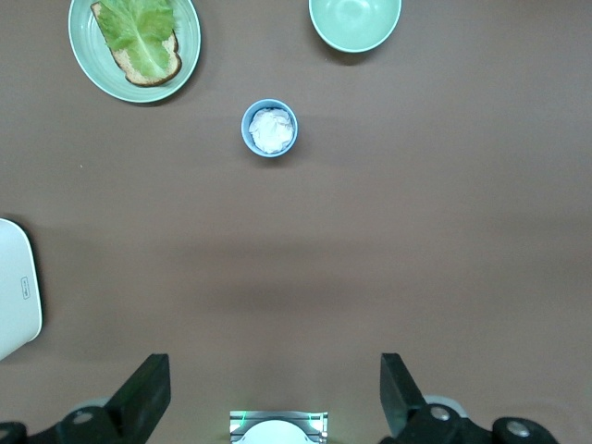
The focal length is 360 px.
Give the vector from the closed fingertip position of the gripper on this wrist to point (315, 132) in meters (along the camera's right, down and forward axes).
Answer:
(0.039, -0.219, 0.439)

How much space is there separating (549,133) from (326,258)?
44.0 centimetres

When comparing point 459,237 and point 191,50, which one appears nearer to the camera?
point 191,50

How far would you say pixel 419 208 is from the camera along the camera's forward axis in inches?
24.85

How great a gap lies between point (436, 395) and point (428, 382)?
0.034 meters

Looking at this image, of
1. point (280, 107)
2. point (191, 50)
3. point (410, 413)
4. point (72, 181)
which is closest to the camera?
point (410, 413)

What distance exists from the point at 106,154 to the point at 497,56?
67.0cm

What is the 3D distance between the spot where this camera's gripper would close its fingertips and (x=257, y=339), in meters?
0.538

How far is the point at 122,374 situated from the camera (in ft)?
2.255

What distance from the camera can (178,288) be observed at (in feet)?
2.143

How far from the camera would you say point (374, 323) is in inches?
26.53

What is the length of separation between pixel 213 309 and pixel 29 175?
1.285 feet

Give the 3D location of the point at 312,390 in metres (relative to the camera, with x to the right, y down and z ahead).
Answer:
(0.026, 0.324, 0.701)

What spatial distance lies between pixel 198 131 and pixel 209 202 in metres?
0.119

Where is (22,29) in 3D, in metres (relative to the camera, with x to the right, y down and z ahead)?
(-0.436, -0.310, 0.563)

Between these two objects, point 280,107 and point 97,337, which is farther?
point 97,337

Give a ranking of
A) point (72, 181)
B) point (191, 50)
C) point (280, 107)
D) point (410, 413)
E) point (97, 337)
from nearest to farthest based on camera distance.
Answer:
point (410, 413), point (280, 107), point (191, 50), point (72, 181), point (97, 337)

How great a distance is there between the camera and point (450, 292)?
66.4 cm

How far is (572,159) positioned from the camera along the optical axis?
0.618 meters

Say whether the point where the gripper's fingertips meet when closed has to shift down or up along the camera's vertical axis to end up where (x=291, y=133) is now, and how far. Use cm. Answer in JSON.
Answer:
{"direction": "up", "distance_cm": 20.4}

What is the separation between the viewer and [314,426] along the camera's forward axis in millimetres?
718

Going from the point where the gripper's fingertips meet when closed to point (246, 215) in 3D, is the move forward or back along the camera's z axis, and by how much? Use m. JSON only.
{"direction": "forward", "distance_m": 0.465}

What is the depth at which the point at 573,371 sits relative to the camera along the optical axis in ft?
2.305

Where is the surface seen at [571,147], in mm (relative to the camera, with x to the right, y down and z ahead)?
(471, -136, 614)

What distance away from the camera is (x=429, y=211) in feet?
2.076

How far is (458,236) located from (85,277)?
0.678m

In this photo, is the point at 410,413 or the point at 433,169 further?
the point at 433,169
